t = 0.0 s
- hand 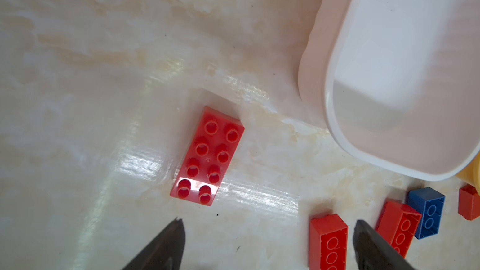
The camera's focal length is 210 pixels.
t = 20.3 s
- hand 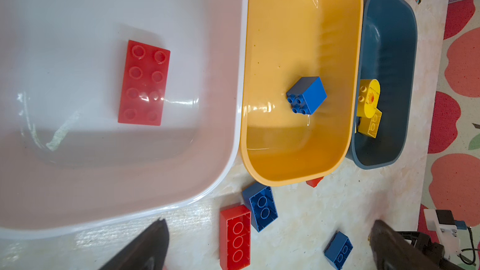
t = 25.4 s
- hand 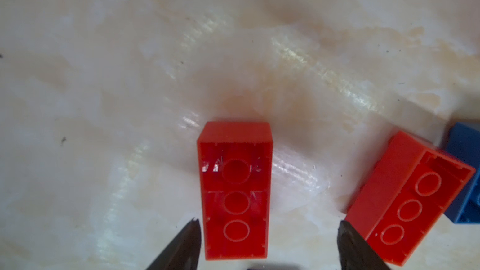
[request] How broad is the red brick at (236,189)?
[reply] 1.2 in
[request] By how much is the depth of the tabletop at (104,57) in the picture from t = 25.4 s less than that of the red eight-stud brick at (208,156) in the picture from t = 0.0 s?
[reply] 2.4 in
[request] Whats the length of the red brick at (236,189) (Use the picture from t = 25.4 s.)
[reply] 2.6 in
